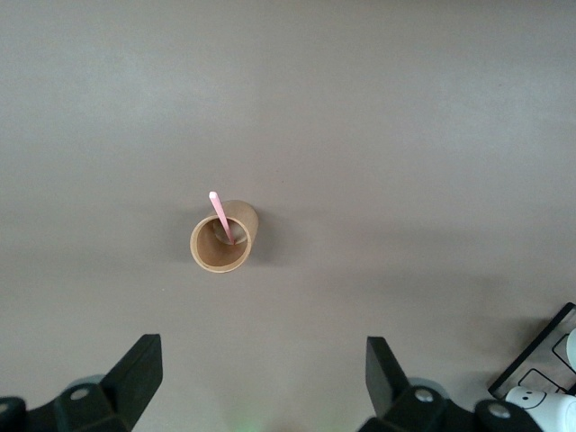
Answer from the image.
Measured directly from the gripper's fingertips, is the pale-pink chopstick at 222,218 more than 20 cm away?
Yep
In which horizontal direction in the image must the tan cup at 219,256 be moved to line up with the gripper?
Right
